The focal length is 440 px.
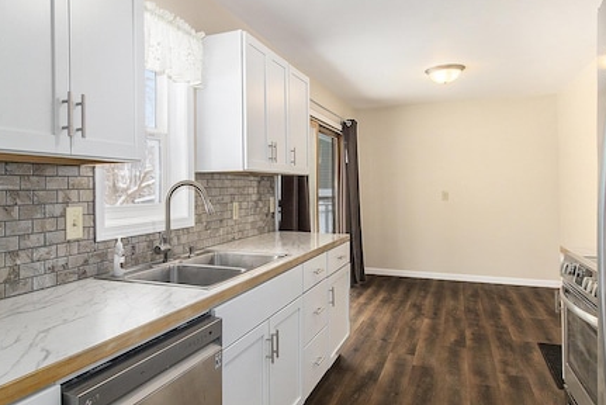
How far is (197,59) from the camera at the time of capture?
94.9 inches

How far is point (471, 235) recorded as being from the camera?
19.9 ft

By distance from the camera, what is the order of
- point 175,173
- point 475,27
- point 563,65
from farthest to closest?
1. point 563,65
2. point 475,27
3. point 175,173

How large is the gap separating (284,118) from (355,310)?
241 centimetres

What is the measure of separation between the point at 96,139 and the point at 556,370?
3.21 m

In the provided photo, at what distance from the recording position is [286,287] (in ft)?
6.86

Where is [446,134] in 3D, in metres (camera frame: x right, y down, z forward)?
(1.94, -0.93, 6.17)

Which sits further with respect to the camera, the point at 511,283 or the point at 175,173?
the point at 511,283

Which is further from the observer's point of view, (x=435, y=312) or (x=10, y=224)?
(x=435, y=312)

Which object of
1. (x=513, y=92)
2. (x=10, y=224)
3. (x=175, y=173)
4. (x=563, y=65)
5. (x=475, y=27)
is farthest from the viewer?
(x=513, y=92)

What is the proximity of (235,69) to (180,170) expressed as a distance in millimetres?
648

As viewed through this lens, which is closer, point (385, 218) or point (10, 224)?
point (10, 224)

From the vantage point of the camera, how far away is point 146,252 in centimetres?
207

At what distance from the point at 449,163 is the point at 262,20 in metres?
3.88

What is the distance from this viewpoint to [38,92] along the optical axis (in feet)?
3.89

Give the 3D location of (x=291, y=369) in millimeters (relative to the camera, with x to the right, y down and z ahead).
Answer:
(-60, 829, 2166)

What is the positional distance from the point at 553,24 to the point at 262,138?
7.61ft

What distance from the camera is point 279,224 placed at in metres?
3.92

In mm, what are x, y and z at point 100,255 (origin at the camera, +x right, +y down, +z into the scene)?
(-848, 221, 1781)

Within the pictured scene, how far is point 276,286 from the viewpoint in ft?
6.47

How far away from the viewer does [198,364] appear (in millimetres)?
1296

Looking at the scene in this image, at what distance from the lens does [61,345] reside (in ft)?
3.13

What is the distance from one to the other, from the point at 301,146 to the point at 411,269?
3632 mm
